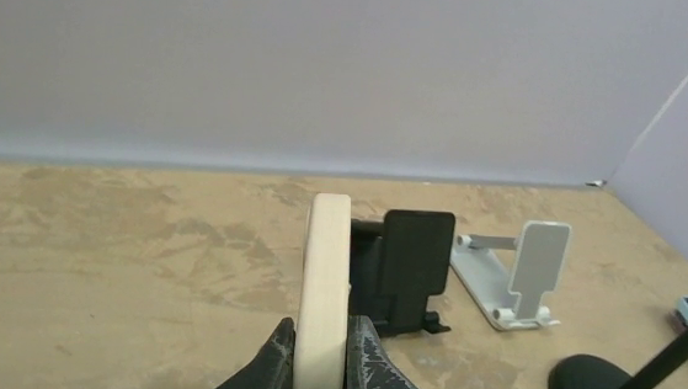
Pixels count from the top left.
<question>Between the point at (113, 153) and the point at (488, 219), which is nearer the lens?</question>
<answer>point at (113, 153)</answer>
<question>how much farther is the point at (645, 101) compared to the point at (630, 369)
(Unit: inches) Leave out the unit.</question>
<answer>12.9</answer>
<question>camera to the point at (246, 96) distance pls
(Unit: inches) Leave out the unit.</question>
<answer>20.3</answer>
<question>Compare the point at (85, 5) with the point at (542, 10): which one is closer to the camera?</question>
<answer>point at (85, 5)</answer>
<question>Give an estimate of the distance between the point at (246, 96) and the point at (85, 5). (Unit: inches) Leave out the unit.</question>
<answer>6.1</answer>
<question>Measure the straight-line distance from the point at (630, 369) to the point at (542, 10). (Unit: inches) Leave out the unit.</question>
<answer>15.6</answer>
